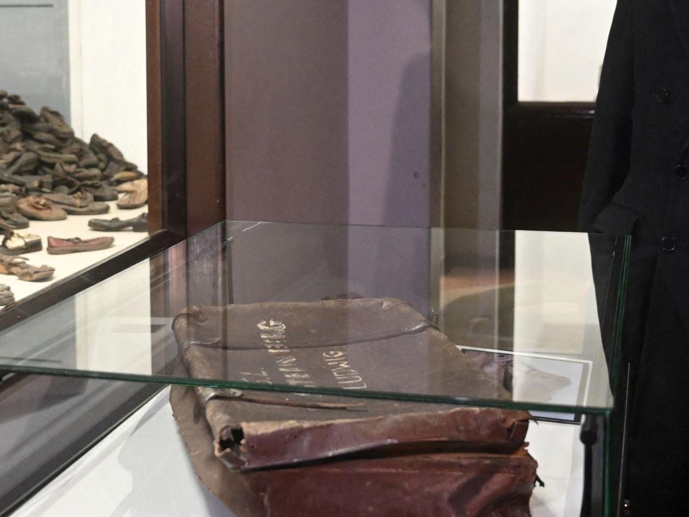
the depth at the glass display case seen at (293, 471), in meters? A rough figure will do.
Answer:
1.89 m
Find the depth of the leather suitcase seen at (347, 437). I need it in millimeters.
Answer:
1859 mm
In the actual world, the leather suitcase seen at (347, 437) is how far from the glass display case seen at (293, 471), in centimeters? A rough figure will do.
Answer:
9 cm
